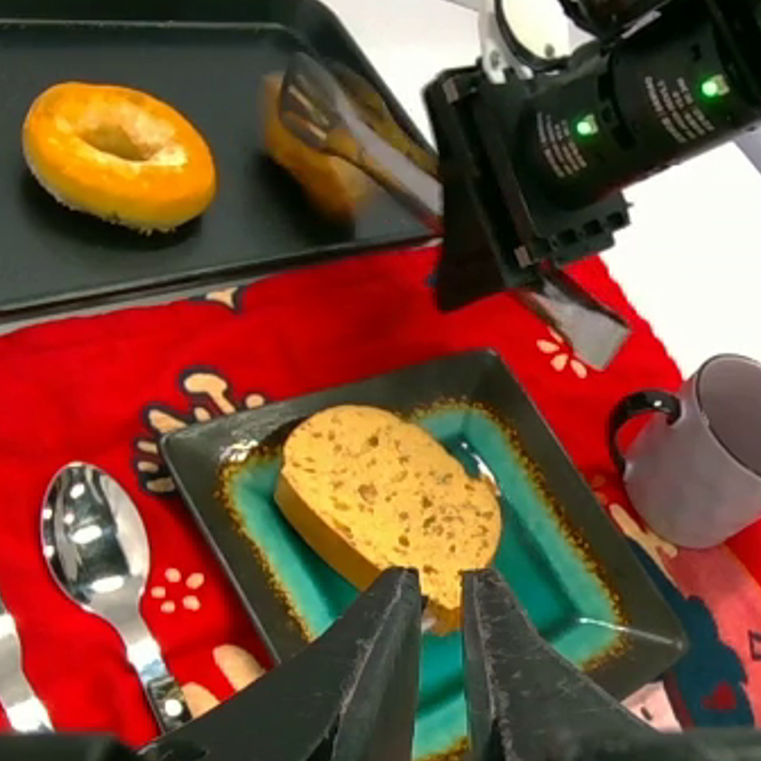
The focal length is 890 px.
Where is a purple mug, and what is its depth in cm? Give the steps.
Pixel: (732, 445)
Endpoints: (684, 381), (754, 520)
Size in the image = sqrt((754 - 684)^2 + (520 - 381)^2) = 156 px
Physical size: about 8.9 cm
Distance = focal length * physical size / size in the image = 890 * 8.9 / 156 = 50.8 cm
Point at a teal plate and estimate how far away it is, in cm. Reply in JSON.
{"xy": [583, 587], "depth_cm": 46.8}
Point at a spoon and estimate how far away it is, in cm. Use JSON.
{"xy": [93, 535], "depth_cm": 36.2}
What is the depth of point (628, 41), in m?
0.342
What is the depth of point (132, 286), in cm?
45.0
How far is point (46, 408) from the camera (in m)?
0.389
